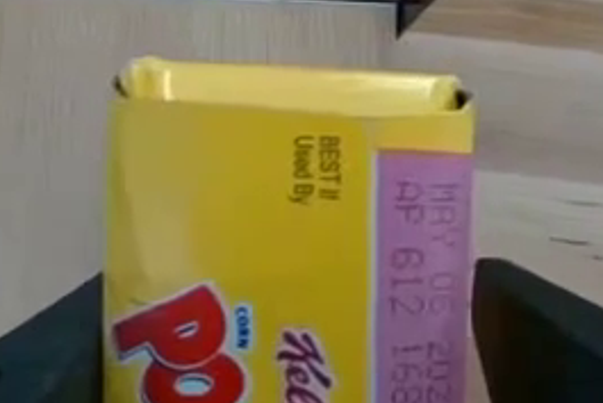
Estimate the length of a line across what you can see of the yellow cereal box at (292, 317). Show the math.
Real size ≈ 4.1 cm
Edge pixels: (103, 314), (467, 320)
Size in pixels = √((467 − 103)² + (320 − 314)²) = 364 px
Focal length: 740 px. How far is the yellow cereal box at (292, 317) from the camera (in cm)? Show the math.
Depth = focal length × real size / size in pixels = 740 × 4.1 / 364 = 8.3 cm
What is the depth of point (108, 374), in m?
0.080
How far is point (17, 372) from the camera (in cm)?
7.1
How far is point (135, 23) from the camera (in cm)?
21.1
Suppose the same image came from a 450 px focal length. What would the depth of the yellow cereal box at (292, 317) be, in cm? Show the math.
Depth = focal length × real size / size in pixels = 450 × 4.1 / 364 = 5.1 cm
